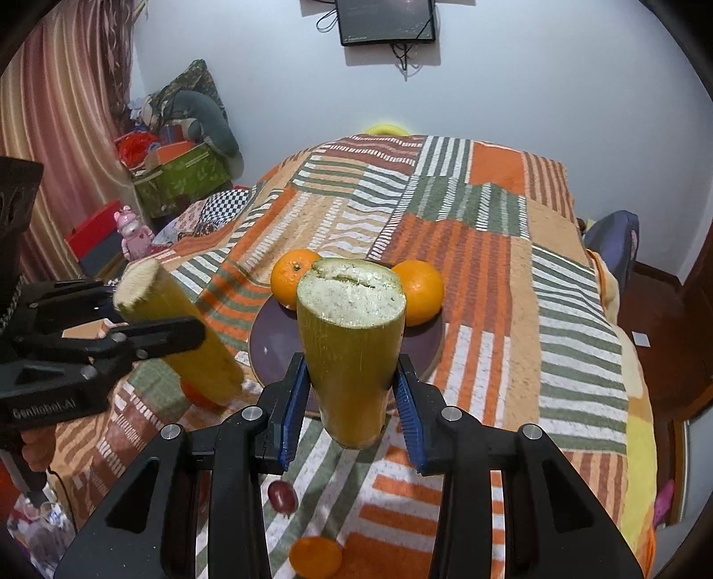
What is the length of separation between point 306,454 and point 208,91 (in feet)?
5.652

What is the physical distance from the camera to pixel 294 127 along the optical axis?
1212mm

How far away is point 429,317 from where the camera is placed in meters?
0.241

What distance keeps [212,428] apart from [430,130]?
1310mm

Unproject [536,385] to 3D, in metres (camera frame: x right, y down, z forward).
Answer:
(0.169, 0.080, 0.194)

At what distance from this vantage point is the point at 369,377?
0.092m

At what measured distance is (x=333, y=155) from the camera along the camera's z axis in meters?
0.486

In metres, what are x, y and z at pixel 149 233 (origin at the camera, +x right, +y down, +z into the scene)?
(-0.735, -0.229, 0.808)

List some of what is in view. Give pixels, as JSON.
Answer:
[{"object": "oranges", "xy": [292, 277]}]

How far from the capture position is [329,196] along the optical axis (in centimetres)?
44.4

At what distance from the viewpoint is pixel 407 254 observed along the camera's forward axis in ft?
1.134

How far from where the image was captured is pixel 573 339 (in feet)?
0.713

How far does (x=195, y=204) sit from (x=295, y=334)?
0.973 meters

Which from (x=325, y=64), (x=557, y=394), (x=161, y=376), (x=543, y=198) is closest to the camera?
(x=557, y=394)

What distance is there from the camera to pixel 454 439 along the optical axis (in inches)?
2.59

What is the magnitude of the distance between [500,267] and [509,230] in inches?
3.25

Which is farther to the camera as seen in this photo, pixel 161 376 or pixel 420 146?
pixel 420 146

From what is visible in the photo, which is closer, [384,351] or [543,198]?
[384,351]
